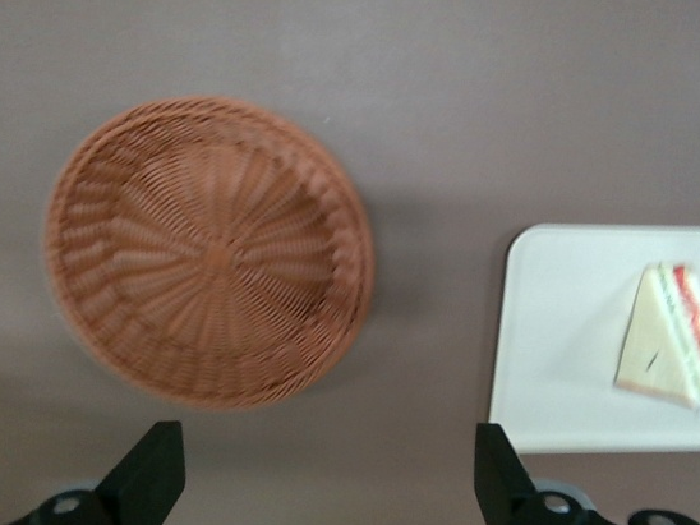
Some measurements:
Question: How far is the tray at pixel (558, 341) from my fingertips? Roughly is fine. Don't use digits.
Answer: forty-four centimetres

